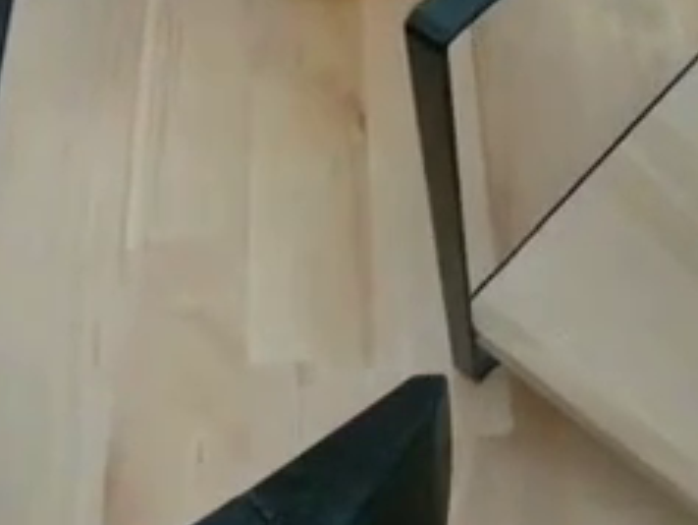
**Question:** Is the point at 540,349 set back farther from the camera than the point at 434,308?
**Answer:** no

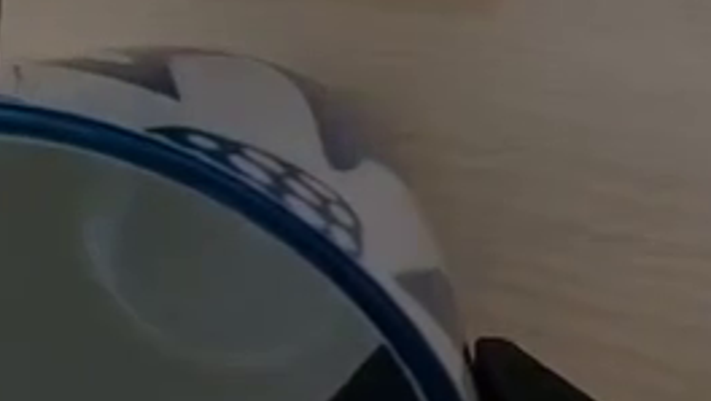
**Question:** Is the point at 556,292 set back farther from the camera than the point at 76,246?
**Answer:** yes

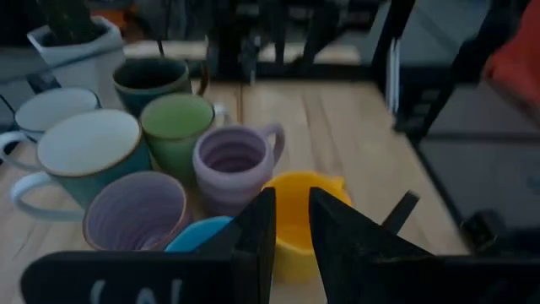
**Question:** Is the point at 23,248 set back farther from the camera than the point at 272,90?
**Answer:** no

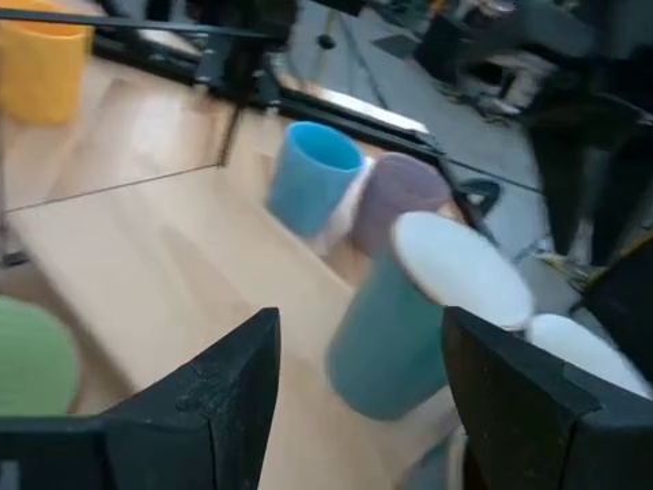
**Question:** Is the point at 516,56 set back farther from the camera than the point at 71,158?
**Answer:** no

